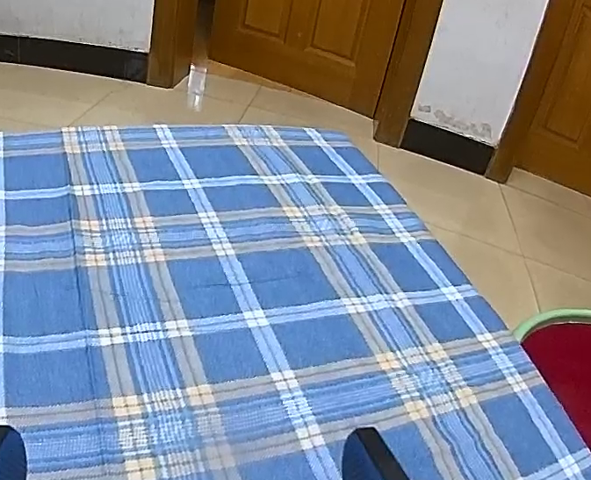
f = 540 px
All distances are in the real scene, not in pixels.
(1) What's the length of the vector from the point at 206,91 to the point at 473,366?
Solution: 187cm
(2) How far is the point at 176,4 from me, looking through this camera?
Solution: 181cm
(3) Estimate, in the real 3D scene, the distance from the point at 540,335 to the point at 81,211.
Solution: 41cm
